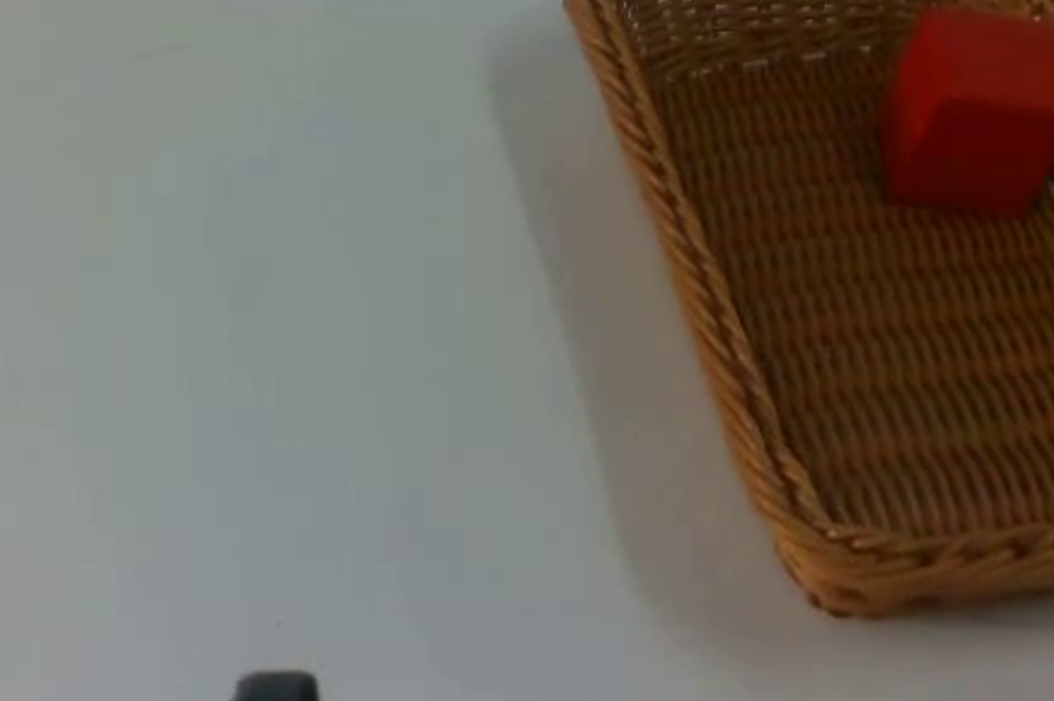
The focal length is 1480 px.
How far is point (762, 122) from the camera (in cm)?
59.2
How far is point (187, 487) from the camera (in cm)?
50.0
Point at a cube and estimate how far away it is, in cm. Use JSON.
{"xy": [977, 112], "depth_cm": 51.8}
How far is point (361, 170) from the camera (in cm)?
59.9
